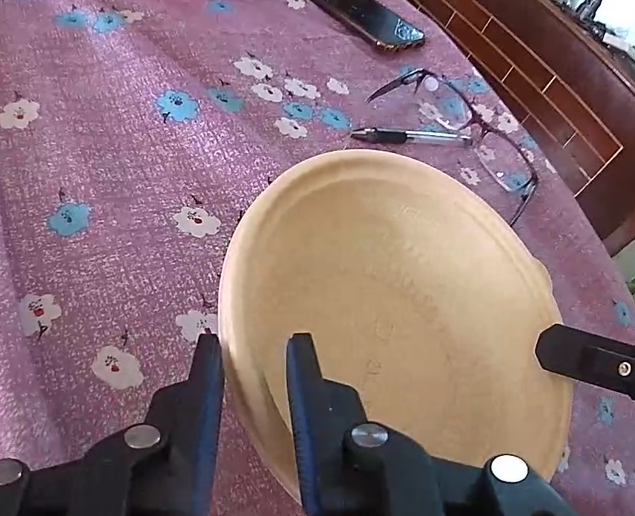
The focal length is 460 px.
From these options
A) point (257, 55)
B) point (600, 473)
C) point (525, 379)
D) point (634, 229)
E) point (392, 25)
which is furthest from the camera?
point (634, 229)

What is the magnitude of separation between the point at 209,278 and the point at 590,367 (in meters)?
0.163

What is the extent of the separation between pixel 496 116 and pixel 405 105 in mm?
100

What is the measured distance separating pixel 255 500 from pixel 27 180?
17.0cm

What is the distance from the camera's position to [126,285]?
0.572 feet

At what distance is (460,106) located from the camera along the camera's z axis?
0.392 meters

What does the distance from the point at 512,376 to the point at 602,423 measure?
0.158 meters

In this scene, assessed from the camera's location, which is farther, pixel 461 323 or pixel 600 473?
pixel 600 473

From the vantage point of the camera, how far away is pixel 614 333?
310 mm

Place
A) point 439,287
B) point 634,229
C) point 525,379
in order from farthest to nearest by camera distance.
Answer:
point 634,229 → point 439,287 → point 525,379

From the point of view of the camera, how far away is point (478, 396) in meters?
0.174

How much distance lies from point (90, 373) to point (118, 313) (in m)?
0.028

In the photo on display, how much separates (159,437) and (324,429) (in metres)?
0.031

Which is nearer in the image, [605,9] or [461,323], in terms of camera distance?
[461,323]

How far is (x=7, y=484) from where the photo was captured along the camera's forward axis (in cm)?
5.7

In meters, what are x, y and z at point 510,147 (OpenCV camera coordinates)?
(0.177, -0.096, 0.378)

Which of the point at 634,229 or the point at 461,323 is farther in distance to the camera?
the point at 634,229

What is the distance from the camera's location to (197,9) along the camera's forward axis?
31.0 cm

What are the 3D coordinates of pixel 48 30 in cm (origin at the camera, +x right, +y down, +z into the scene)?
(-17.1, -14.8, 23.0)

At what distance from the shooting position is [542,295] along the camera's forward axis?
181 mm

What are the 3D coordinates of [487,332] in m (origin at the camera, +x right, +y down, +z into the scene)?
(0.073, 0.032, 0.184)

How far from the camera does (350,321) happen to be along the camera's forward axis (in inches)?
6.83

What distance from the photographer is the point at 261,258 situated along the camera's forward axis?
5.55 inches
